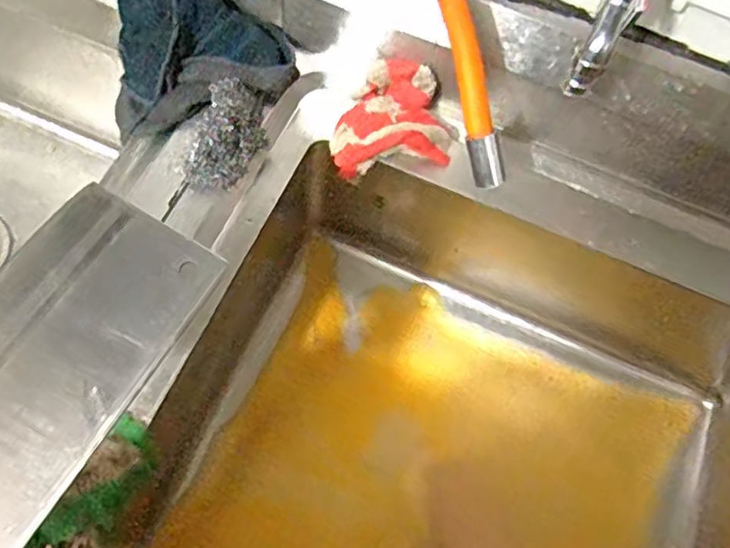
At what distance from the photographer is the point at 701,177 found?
56.3cm

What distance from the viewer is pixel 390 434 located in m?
0.696

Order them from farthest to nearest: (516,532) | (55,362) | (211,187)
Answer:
1. (516,532)
2. (211,187)
3. (55,362)

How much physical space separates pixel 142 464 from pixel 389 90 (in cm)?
38.8

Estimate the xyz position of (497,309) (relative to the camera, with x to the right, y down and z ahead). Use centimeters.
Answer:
(16.1, 4.4, 75.2)

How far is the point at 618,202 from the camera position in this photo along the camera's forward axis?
0.584 metres

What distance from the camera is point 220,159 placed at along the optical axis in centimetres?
52.6

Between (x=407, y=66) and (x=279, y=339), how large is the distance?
1.064ft

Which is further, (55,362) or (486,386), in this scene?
(486,386)

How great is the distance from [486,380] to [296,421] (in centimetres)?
22.3

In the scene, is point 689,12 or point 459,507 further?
point 459,507

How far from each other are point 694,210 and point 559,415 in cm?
26.4

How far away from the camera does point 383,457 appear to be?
689mm

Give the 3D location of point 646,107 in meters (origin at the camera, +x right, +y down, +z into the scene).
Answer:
(0.234, -0.138, 0.520)

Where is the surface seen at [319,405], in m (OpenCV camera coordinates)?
(-0.052, 0.149, 0.694)

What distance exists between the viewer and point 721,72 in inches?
19.42

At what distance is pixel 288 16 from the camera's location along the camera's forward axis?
588 millimetres

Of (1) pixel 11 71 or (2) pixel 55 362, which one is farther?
(1) pixel 11 71

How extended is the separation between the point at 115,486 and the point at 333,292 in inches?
13.33

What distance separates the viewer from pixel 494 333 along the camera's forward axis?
2.419ft

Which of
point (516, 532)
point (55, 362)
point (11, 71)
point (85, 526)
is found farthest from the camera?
point (11, 71)

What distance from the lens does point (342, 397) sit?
2.299ft

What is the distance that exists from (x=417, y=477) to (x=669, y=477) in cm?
26.6
